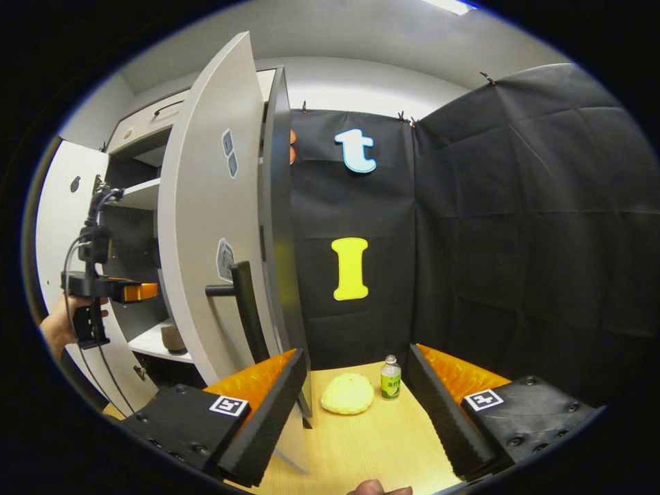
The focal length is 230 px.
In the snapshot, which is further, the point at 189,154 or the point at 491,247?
the point at 491,247

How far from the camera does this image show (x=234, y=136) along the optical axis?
0.210m

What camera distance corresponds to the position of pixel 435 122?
0.847 m

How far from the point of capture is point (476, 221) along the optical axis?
2.283 feet

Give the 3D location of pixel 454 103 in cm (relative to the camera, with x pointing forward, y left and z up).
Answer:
(68.1, -54.5, 76.3)

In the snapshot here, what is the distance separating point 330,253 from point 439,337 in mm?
717

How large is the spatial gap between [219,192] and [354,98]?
128.5cm

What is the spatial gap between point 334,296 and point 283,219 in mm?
627

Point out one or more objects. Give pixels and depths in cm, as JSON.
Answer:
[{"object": "small bottle", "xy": [390, 378], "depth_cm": 56.7}]

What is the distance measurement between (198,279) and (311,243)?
2.757ft

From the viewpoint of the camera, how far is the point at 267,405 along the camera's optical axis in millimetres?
70

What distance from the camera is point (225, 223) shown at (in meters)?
0.201

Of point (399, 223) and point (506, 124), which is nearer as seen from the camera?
point (506, 124)

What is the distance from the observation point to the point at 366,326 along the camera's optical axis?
1046mm

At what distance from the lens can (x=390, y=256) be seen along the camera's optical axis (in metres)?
1.057

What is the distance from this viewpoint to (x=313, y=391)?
674 millimetres

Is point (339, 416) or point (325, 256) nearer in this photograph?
point (339, 416)

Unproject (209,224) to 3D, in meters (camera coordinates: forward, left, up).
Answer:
(0.163, 0.100, 0.022)
